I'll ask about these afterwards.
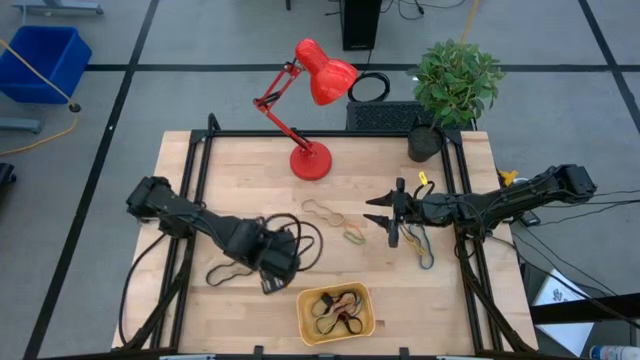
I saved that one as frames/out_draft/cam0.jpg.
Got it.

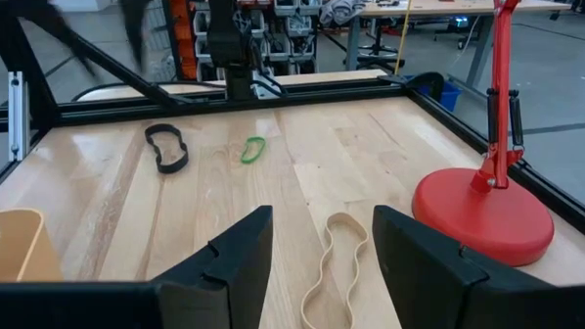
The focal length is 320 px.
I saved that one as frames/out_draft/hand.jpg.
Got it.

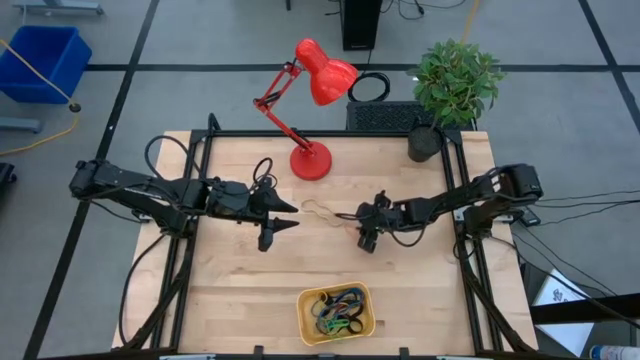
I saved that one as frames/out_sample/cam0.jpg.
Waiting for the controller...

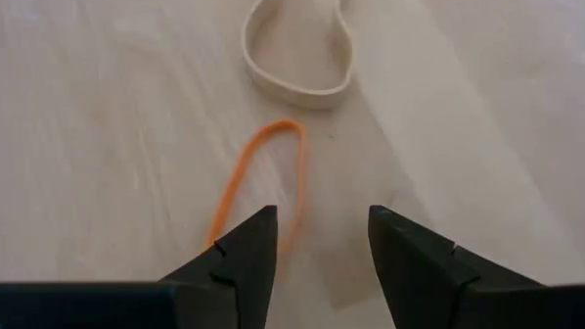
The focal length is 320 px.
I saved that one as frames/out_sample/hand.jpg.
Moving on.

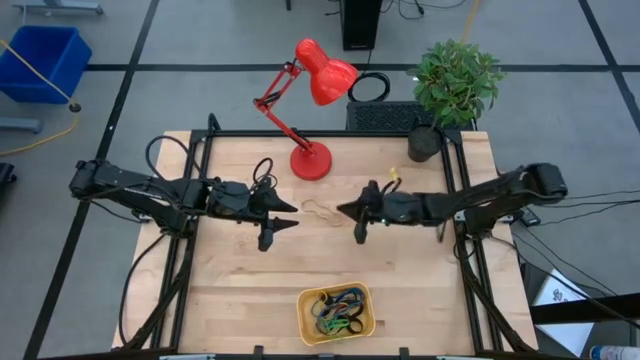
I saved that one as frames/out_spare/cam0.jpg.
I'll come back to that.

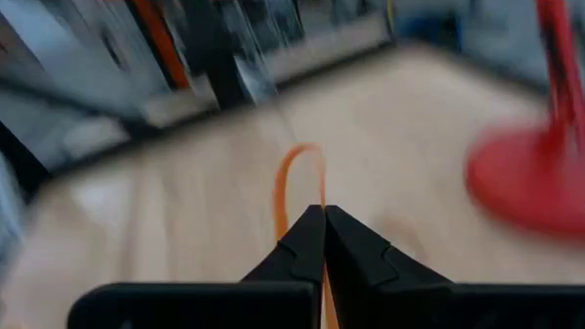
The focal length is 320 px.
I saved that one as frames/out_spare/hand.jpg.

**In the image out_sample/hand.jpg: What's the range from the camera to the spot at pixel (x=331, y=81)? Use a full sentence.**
The scene depth at the spot at pixel (x=331, y=81) is 5.4 inches.

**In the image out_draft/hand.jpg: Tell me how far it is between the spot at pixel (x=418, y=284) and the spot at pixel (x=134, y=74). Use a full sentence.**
The 3D distance between the spot at pixel (x=418, y=284) and the spot at pixel (x=134, y=74) comes to 23.9 inches.

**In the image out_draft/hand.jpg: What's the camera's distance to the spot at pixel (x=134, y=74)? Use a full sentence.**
The distance from the camera to the spot at pixel (x=134, y=74) is 22.1 inches.

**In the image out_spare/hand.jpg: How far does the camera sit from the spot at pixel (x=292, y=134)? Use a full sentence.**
Seen from the camera, the spot at pixel (x=292, y=134) lies at a depth of 17.8 inches.

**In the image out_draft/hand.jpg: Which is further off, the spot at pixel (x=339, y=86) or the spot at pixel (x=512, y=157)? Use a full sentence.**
As for the spot at pixel (x=339, y=86) and the spot at pixel (x=512, y=157), the farther away is the spot at pixel (x=339, y=86).

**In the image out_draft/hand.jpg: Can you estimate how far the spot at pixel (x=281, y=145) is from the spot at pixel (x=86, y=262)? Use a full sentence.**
Between the spot at pixel (x=86, y=262) and the spot at pixel (x=281, y=145), the distance is 12.1 inches.

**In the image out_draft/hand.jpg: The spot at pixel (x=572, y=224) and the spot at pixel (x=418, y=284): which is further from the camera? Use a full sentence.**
Of the spot at pixel (x=572, y=224) and the spot at pixel (x=418, y=284), the one sitting further away is the spot at pixel (x=572, y=224).

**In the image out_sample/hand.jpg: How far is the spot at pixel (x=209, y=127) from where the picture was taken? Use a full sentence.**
Relative to the camera, the spot at pixel (x=209, y=127) sits at a depth of 5.3 inches.

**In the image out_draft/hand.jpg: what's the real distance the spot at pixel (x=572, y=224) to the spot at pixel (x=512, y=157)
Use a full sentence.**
The vector from the spot at pixel (x=572, y=224) to the spot at pixel (x=512, y=157) has a length of 5.2 inches.

